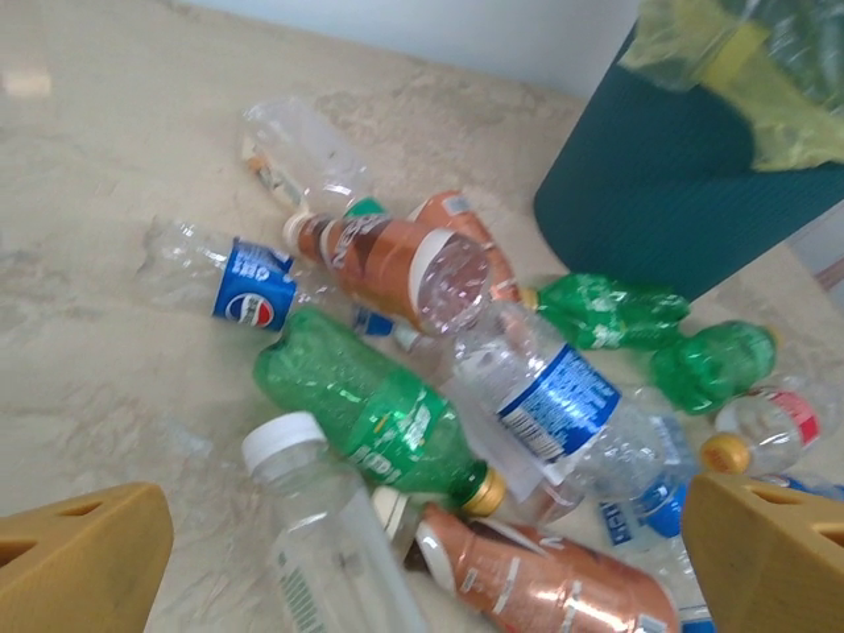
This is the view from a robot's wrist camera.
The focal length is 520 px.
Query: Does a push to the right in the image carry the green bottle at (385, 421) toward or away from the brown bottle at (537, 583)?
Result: toward
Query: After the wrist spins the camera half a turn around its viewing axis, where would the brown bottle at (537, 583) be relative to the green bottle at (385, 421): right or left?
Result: left
